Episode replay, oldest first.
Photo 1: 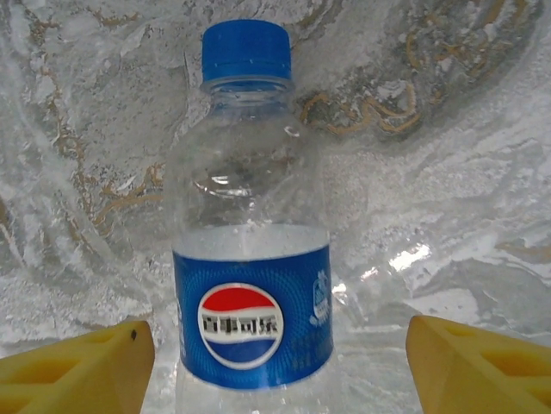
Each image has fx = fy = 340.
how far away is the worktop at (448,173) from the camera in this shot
14.6 centimeters.
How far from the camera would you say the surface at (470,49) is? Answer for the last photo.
13.3 centimeters.
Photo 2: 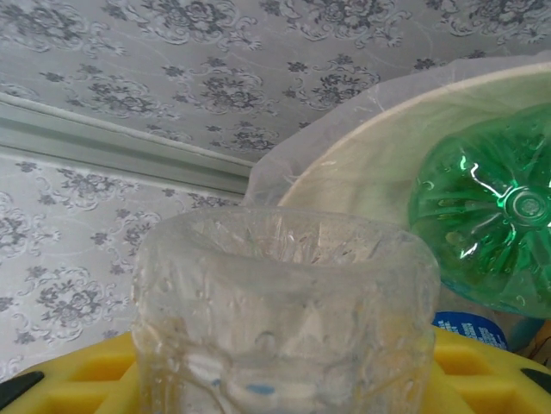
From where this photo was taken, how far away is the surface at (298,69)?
23.5 centimeters.
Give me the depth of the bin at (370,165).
16.7 centimeters.
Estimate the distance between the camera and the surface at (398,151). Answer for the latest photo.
15.9 centimeters.
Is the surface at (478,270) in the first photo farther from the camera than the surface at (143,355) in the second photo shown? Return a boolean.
True
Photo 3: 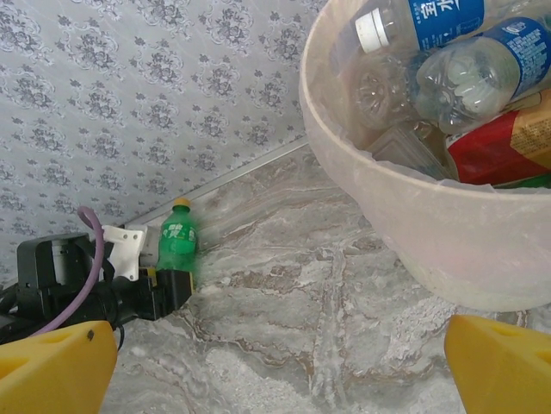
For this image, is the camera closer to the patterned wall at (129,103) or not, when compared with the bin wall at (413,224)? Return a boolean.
False
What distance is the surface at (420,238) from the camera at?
18.8 centimeters.
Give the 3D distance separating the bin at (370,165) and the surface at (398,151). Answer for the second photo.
1.5 centimeters.
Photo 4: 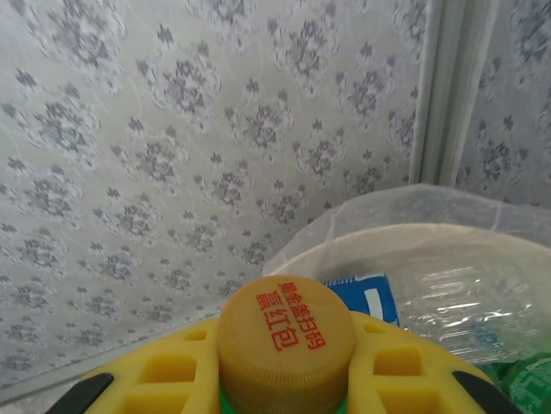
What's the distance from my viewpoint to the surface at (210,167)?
37.0 centimeters.
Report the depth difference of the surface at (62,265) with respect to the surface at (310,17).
11.6 centimeters.
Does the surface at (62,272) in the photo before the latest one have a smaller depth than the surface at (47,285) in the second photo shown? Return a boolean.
False
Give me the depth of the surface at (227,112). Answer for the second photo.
29.0 centimeters.
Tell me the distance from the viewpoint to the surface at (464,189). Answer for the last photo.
41.5 centimeters.
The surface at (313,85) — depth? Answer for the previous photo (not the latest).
23.6 centimeters.
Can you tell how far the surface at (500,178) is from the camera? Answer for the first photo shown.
14.6 centimeters.
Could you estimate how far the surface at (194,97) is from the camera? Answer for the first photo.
13.9 centimeters.
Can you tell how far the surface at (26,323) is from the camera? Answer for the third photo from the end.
27.5 centimeters.
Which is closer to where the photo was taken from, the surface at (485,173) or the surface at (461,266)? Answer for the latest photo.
The surface at (461,266).
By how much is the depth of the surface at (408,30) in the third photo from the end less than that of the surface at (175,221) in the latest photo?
20.9 centimeters.
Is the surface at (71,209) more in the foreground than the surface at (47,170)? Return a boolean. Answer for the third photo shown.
False
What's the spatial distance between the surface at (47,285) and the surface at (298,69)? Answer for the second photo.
27.5 centimeters.
